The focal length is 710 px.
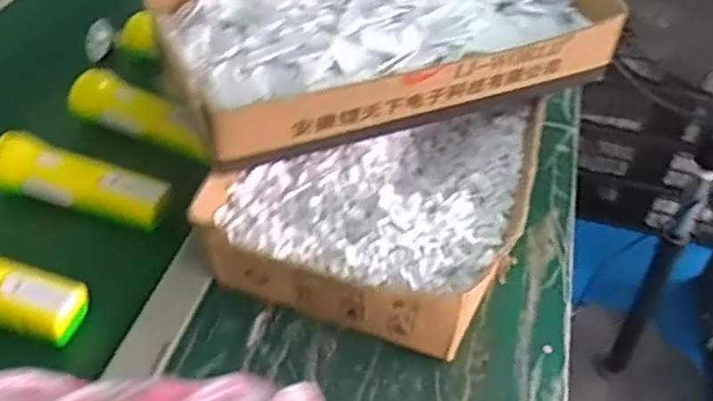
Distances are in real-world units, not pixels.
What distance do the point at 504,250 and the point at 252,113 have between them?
22.5cm

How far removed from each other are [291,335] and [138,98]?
30.7 centimetres

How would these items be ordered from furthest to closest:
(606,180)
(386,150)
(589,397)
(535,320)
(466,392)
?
(606,180)
(589,397)
(386,150)
(535,320)
(466,392)

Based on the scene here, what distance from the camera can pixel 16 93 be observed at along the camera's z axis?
917 millimetres

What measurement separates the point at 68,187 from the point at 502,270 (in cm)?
39.2

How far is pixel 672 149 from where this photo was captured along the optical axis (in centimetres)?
157.4

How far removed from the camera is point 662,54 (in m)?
1.442

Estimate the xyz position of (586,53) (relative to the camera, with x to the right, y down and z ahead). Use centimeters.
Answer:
(23.2, -14.8, 71.1)

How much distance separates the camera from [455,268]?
557mm

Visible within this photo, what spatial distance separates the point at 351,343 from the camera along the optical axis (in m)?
0.567

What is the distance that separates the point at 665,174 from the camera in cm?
163.9

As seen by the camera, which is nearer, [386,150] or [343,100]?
[343,100]

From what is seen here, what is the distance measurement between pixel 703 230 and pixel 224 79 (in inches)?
58.68

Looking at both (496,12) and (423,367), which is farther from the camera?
(496,12)

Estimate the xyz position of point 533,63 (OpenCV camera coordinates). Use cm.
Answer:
(16.6, -12.9, 66.1)

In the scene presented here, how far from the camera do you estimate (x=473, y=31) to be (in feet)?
2.245

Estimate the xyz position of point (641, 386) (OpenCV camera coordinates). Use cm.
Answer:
(54.8, 35.7, 137.0)

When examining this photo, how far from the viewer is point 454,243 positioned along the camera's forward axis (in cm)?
56.8

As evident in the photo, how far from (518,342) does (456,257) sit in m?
0.092

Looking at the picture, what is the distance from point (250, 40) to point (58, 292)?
0.267m

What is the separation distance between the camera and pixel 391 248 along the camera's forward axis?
21.98 inches

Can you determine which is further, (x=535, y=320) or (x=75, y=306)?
(x=535, y=320)

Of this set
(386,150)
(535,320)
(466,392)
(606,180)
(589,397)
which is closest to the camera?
(466,392)
